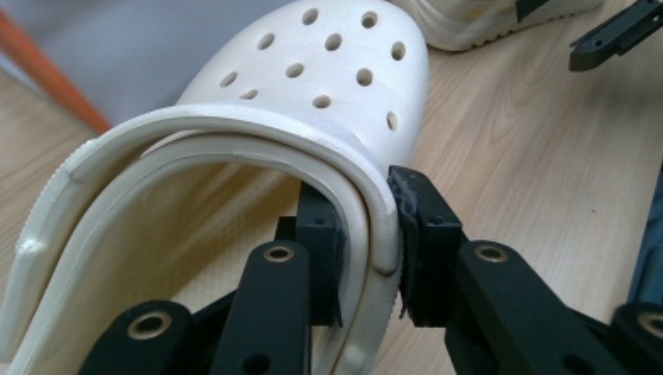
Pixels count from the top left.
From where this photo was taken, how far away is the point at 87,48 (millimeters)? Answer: 227
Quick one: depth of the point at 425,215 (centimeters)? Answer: 8.2
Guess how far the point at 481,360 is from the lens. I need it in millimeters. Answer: 67
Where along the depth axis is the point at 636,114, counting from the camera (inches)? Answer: 12.7
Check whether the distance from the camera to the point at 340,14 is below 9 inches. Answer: yes
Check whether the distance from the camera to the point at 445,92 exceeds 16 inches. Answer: no
